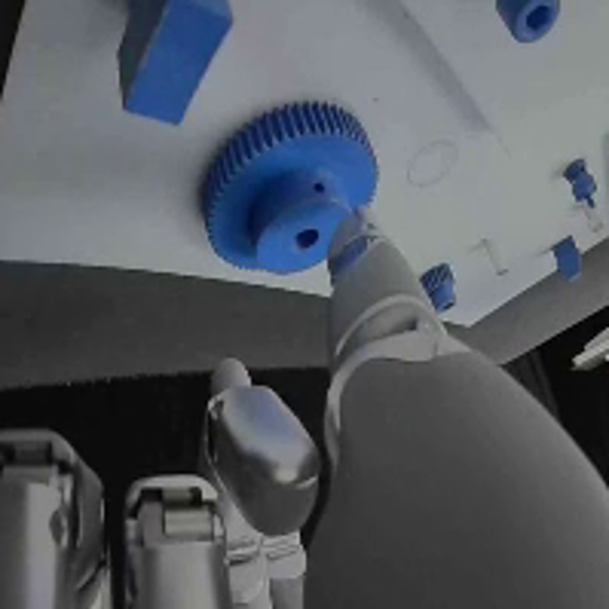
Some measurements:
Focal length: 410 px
How long would a straight line from the surface at x=433, y=252 to the surface at x=494, y=148 be? (in metres)
They're about 0.076m apart.

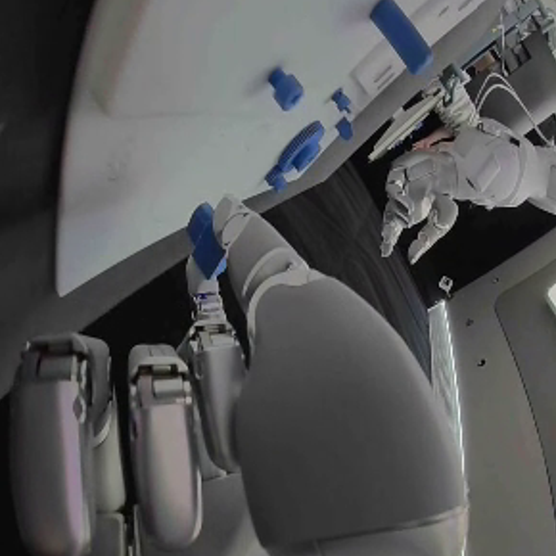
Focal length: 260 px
How long would a straight line from the surface at x=200, y=163 to the surface at x=466, y=98 be? (in metres)
They're about 1.832m apart.

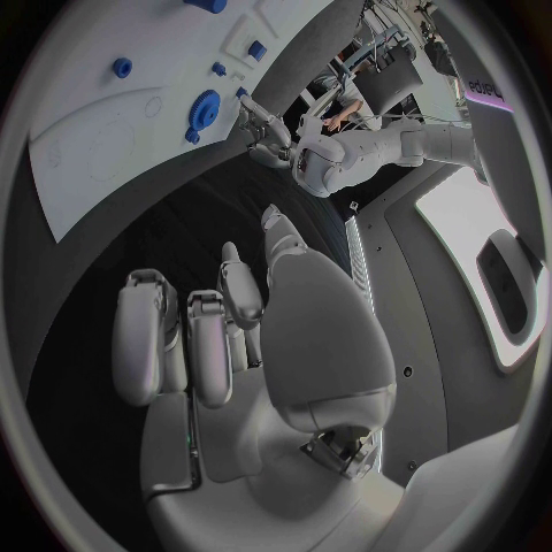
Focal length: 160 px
How long would a straight line from the surface at x=173, y=127 to the surface at x=359, y=194 be? (in metres)
They're about 3.318m apart.

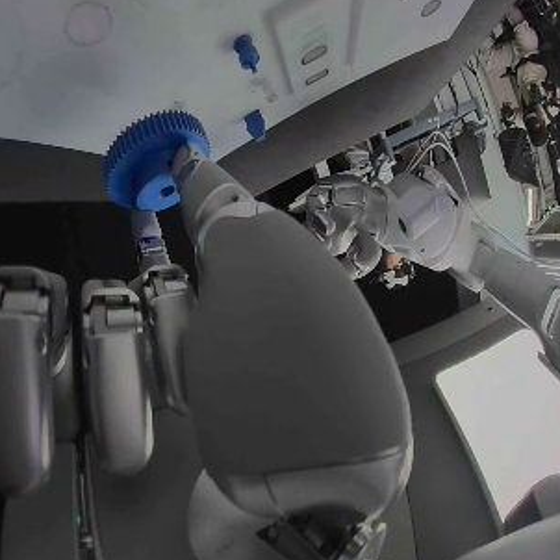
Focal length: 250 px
How long would a straight line from the surface at x=416, y=101 to the surface at x=91, y=119 be? (in metres)
They're about 0.592m apart.

